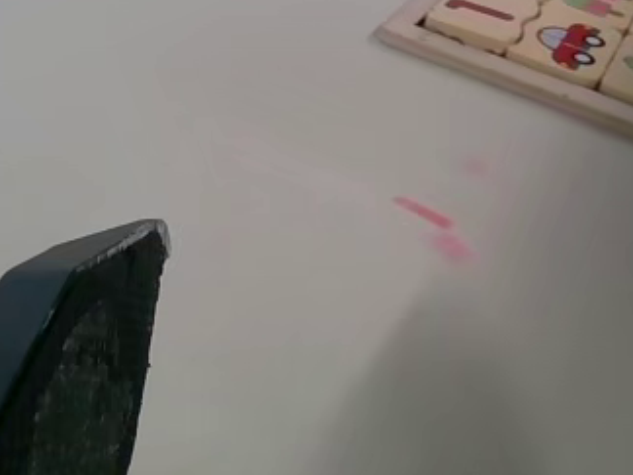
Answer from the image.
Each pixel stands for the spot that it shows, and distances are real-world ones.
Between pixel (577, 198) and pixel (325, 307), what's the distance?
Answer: About 7.3 cm apart.
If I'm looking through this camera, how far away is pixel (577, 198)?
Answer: Roughly 18.5 cm.
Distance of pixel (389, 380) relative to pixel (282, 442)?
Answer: Roughly 2.4 cm in a straight line.
